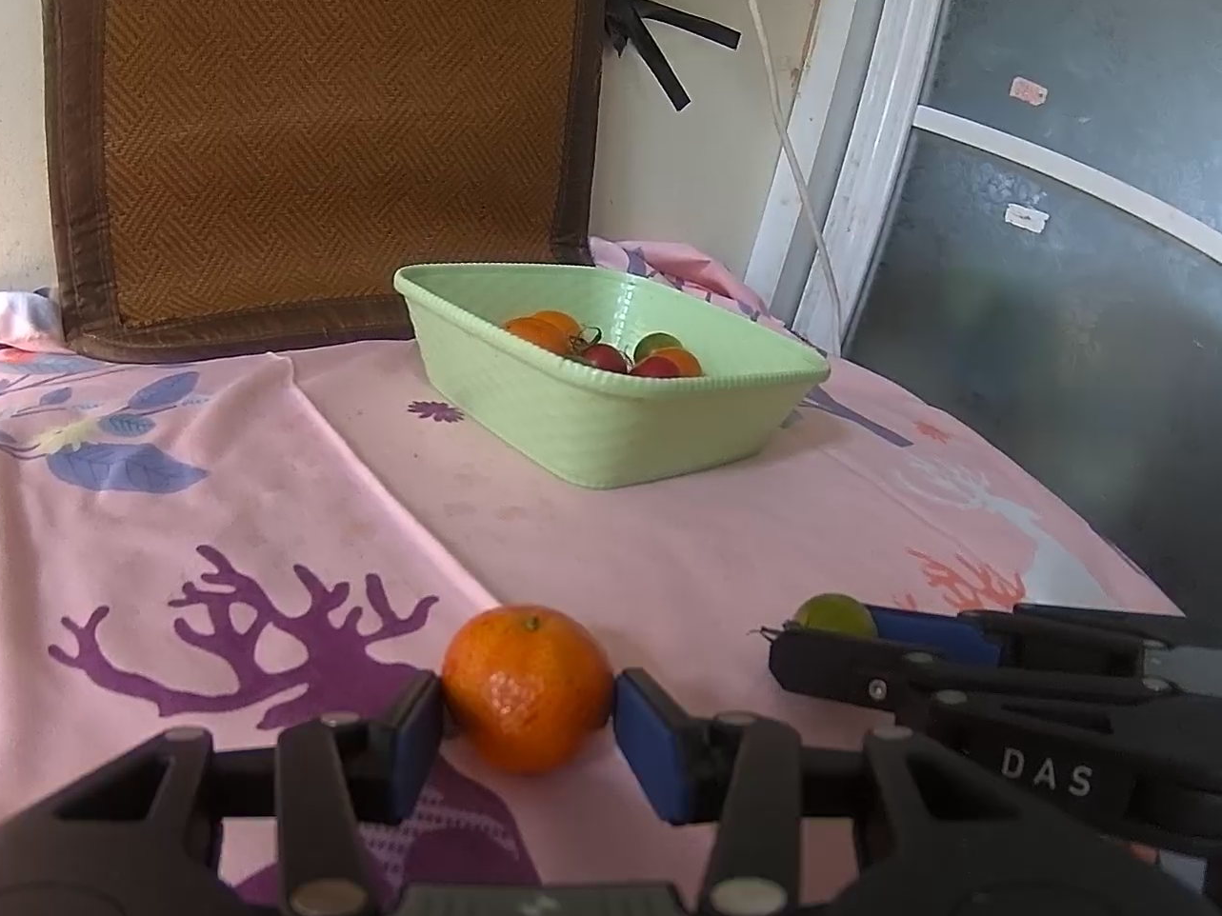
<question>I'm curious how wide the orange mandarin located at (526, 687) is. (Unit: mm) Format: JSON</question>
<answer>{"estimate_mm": 34}</answer>
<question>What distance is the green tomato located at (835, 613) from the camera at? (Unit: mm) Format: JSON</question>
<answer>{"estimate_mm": 195}</answer>
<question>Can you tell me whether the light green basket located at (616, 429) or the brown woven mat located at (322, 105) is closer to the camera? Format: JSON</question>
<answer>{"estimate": "light green basket"}</answer>
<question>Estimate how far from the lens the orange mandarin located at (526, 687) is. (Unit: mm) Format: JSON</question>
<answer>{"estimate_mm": 140}</answer>
